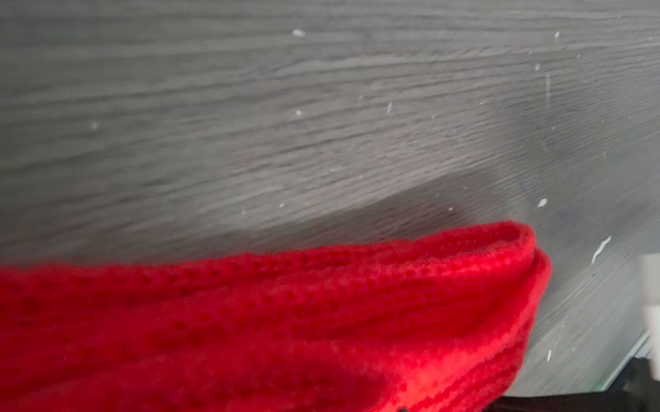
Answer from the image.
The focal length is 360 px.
Measured from the camera, the point at column 20, row 185 is 3.1 inches away.
Measured from the camera, the point at column 61, row 57 is 3.1 inches away.
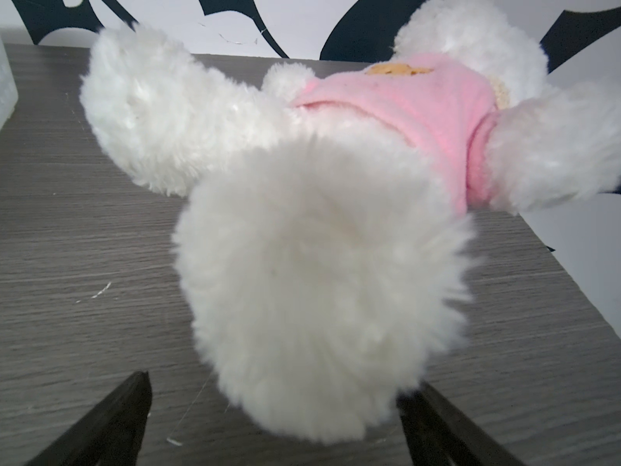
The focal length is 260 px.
Measured from the camera, the point at column 114, row 416 is 2.4 inches away.
Measured from the camera, the point at column 138, row 165 is 4.1 inches away.
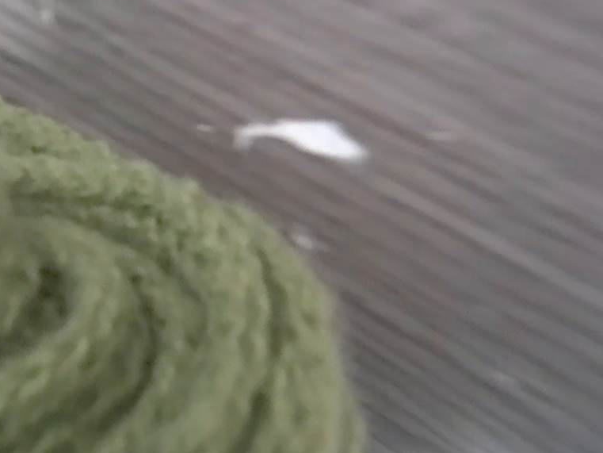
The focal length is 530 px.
Measured from the camera, the point at column 377, row 412 is 3.3 inches away.
Measured from the camera, the point at column 571, row 358 is 2.7 inches away.
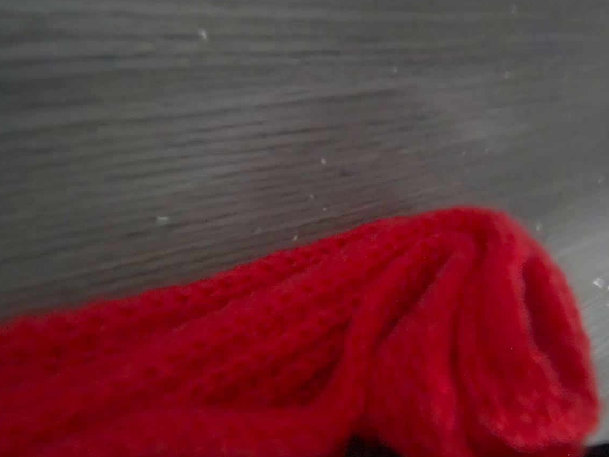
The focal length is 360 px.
Measured from the camera, the point at column 358, row 132 is 3.9 inches away.
Measured from the camera, the point at column 254, row 247 is 3.7 inches away.
